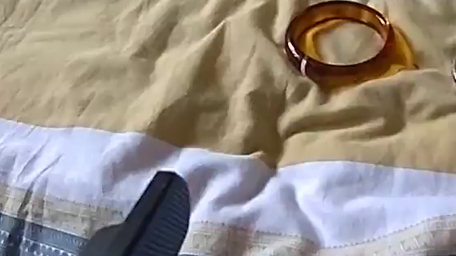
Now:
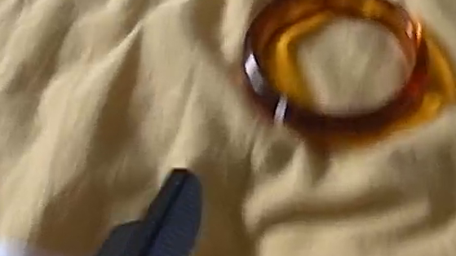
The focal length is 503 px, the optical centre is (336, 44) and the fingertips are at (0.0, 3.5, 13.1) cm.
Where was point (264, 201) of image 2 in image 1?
[290, 117]
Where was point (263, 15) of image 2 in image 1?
[298, 17]
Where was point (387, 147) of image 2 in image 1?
[362, 86]
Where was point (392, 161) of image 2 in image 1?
[364, 93]
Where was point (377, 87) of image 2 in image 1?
[362, 57]
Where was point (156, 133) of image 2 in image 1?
[231, 78]
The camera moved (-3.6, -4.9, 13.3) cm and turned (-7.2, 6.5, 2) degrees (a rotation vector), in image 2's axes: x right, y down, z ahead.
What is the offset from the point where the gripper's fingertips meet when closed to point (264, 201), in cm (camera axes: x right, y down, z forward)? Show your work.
In image 1: (290, 117)
Lens distortion: small
With the camera's turn undone = (290, 117) rotated by (7.2, -6.5, -2) degrees = (234, 56)
Parallax in y = 56 - 201 = -145 px
Pixels from centre = 56 - 44 = 12 px
Depth = (focal length · move down - pixels from centre · move ahead) / parallax = (503 · (-4.9) - 12 · 13.3) / (-145) = (-2464.7 - 159.6) / (-145) = -2624.3 / (-145) = 18.1 cm
Right of the camera ≈ -2.7 cm
Down from the camera ≈ 5.9 cm
From the fingertips = (right, down, depth) - fingertips = (-2.7, 5.9, 18.1) - (0.0, 3.5, 13.1) = (-2.7, 2.4, 5.0) cm
Would closing now pinch that exact spot? no
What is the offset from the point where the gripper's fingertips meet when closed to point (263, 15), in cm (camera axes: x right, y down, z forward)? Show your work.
In image 1: (298, 17)
Lens distortion: small
With the camera's turn undone = (298, 17) rotated by (7.2, -6.5, -2) degrees = (237, -46)
Parallax in y = -46 - 15 = -61 px
Pixels from centre = -46 - 44 = -90 px
Depth = (focal length · move down - pixels from centre · move ahead) / parallax = (503 · (-4.9) - (-90) · 13.3) / (-61) = (-2464.7 - (-1197)) / (-61) = -1267.7 / (-61) = 20.8 cm
Right of the camera = (x - centre x) · depth / focal length = (263 - 336) · 20.8 / 503 = -3.0 cm
Down from the camera = (y - centre y) · depth / focal length = (15 - 44) · 20.8 / 503 = -1.2 cm
From the fingertips = (right, down, depth) - fingertips = (-3.0, -1.2, 20.8) - (0.0, 3.5, 13.1) = (-3.0, -4.7, 7.7) cm
Would closing now pinch that exact spot? no
